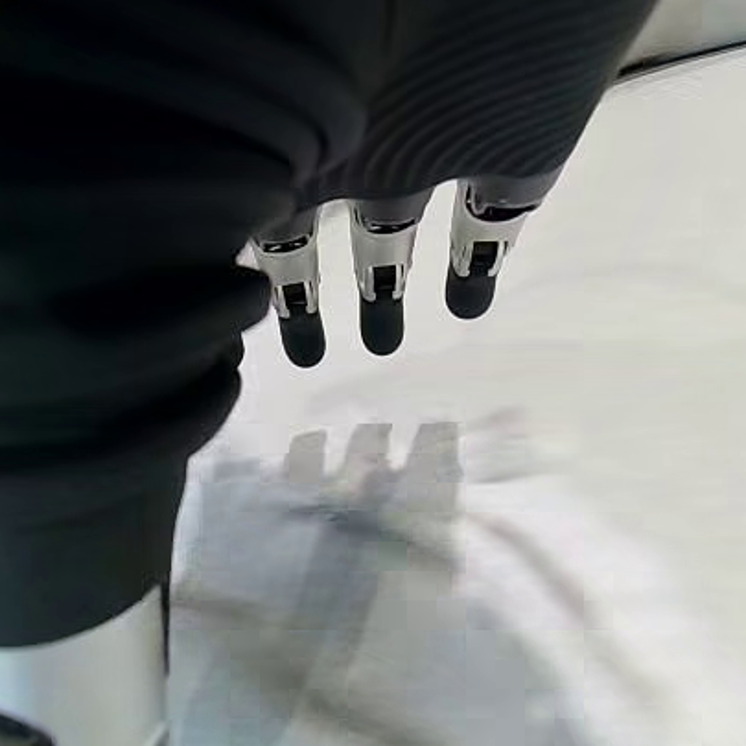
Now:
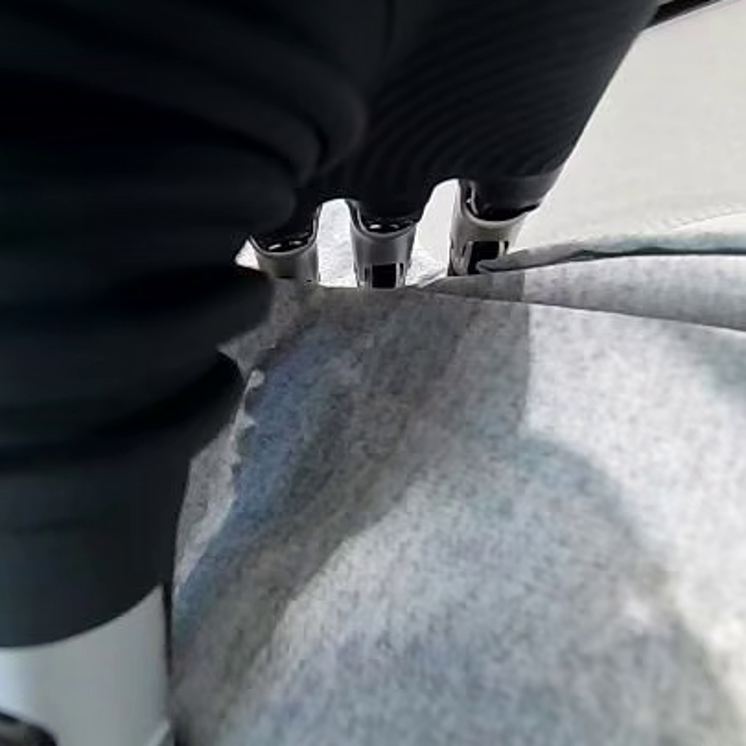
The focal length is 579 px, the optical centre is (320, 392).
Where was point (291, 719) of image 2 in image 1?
out of view
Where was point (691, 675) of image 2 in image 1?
out of view
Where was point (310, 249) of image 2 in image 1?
on the gripper
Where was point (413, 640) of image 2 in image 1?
out of view
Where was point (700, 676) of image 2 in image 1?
out of view
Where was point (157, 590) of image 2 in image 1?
on the gripper
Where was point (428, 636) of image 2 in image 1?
out of view
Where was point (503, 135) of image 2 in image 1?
on the gripper
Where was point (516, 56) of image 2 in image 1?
on the gripper
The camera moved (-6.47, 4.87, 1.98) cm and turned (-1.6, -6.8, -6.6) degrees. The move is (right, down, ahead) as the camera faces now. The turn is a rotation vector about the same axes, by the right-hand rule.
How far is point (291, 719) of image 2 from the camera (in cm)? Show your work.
Same point in image 1: out of view, so can't triangulate
Depth ≈ 10.1 cm
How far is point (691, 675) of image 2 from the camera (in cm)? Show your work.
Same point in image 1: out of view, so can't triangulate
Depth ≈ 9.5 cm
